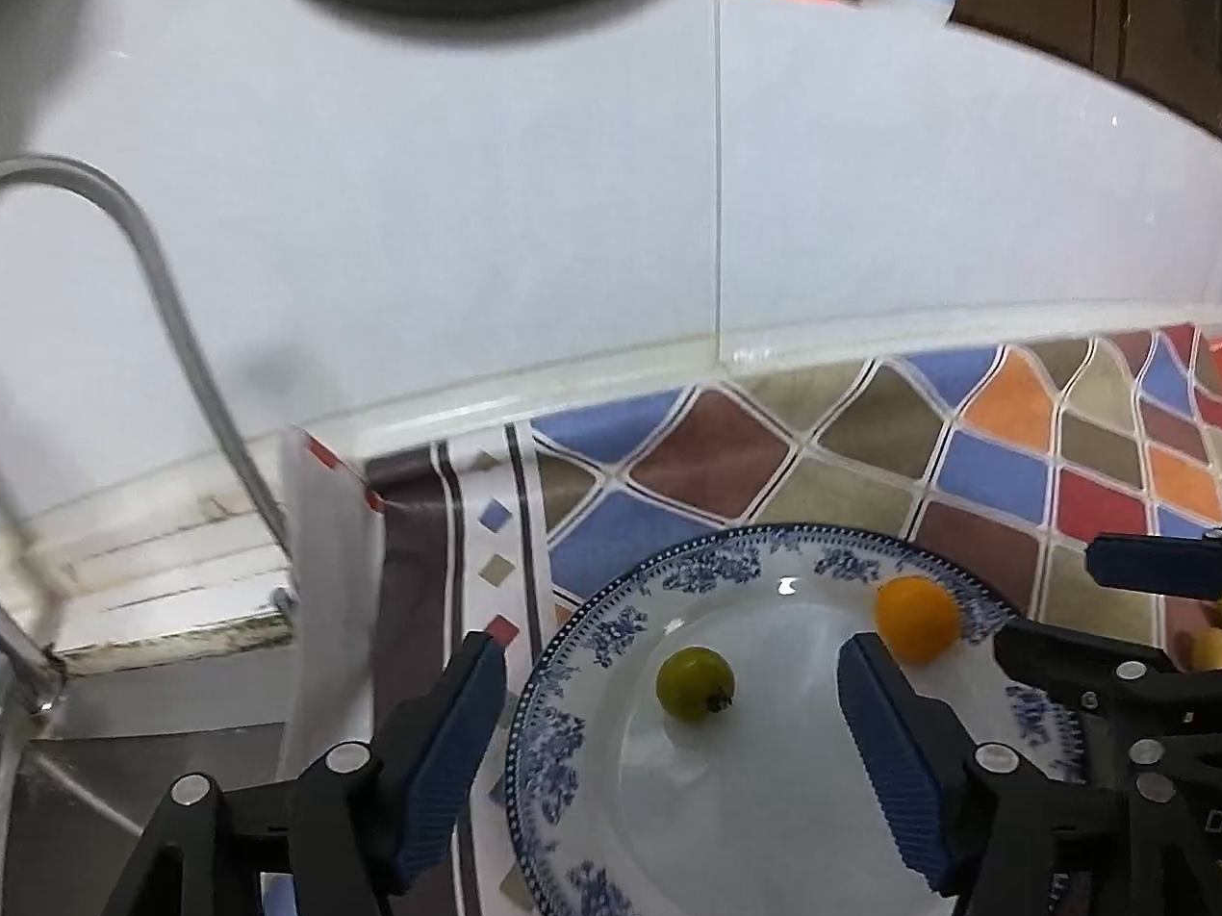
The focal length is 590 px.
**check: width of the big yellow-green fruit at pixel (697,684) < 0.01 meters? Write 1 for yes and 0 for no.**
0

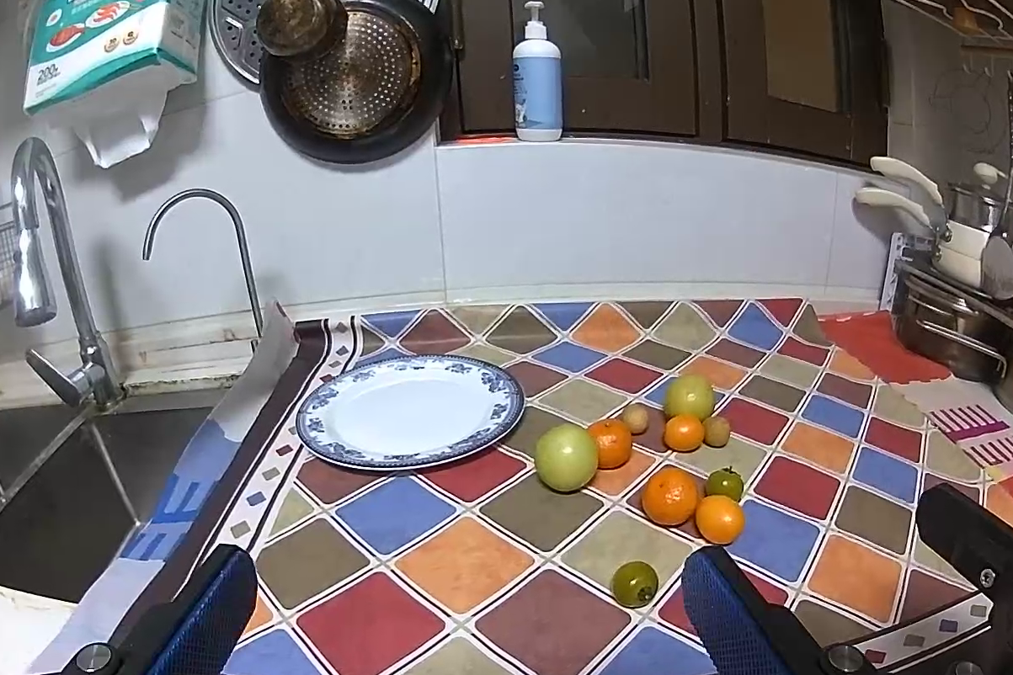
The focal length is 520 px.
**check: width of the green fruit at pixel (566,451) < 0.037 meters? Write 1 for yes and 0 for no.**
0

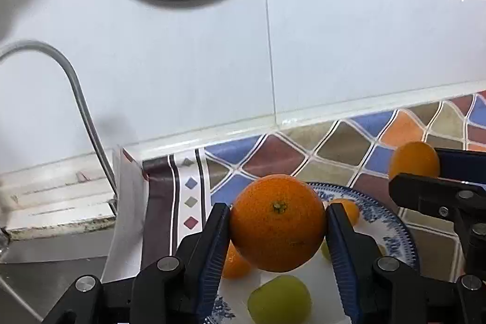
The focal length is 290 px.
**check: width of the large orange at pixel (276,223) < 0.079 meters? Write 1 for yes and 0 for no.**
1

